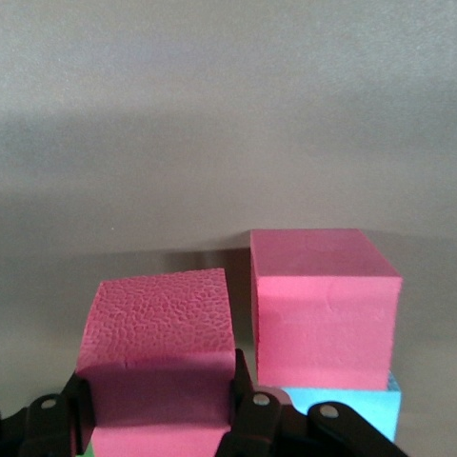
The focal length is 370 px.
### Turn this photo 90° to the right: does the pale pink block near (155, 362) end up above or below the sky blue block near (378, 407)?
above

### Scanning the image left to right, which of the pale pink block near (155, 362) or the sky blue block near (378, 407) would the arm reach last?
the sky blue block

